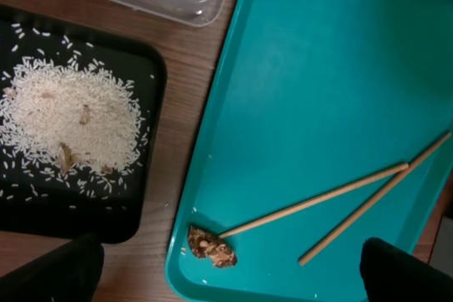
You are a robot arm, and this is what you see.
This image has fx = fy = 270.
> would 9.8 inches of forward travel leave the gripper short of the black tray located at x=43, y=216
Yes or no?
No.
> how much do we shift the wrist sideways to center the fingers on the black tray
Tell me briefly.
7.6 inches left, approximately.
